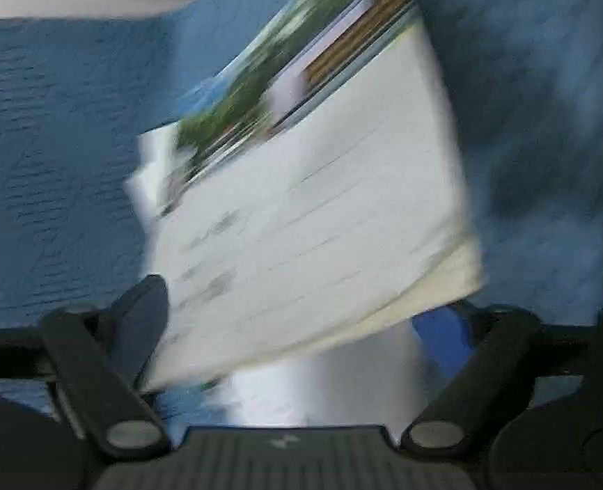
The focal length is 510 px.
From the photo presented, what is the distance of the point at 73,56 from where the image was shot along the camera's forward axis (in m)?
0.38

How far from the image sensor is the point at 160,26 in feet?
1.32

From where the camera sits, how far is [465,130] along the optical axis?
0.19m

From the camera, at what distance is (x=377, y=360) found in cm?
26.0

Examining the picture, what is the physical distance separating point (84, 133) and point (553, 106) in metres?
0.37

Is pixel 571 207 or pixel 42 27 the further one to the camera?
pixel 42 27

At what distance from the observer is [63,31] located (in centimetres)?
36.4

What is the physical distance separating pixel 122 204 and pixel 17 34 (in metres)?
0.18

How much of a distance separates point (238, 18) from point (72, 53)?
15.7 cm

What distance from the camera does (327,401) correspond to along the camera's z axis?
0.992 ft

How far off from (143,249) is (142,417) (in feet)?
1.39

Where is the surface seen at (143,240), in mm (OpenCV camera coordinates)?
(-145, -2, 466)

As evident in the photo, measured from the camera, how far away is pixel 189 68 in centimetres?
39.1

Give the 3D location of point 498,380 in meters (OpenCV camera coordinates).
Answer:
(0.029, 0.021, 0.072)

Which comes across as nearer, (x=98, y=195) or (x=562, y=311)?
(x=562, y=311)

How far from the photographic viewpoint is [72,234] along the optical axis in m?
0.43

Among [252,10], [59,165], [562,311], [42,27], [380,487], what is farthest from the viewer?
[59,165]

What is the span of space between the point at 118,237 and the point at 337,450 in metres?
0.43

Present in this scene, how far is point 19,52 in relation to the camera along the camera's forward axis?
0.35 m

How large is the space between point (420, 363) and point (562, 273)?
0.290 feet

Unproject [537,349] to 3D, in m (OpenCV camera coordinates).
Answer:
(0.041, 0.020, 0.084)

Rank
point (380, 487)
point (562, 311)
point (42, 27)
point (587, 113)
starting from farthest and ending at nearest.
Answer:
point (42, 27) > point (562, 311) > point (587, 113) > point (380, 487)

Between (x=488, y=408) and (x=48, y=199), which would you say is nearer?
(x=488, y=408)
